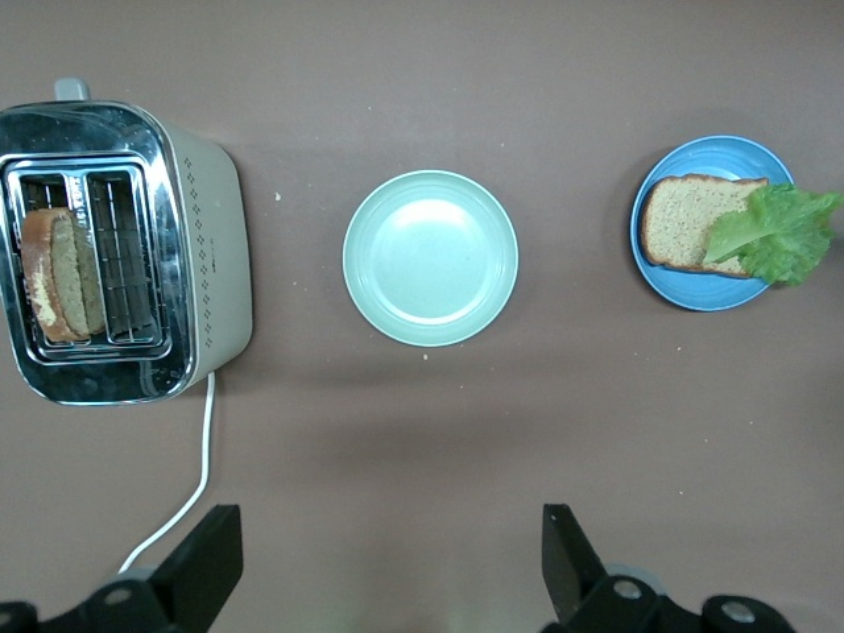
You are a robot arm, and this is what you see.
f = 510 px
> Scanning the photo from the right edge inward, does the slice at (683, 205) show up later than the toaster at (150, 191)? Return JSON.
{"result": "no"}
> If the photo were cut vertically halfway between the toaster at (150, 191) and the slice at (683, 205), would the toaster at (150, 191) be on the left or right piece? Return JSON.
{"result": "left"}
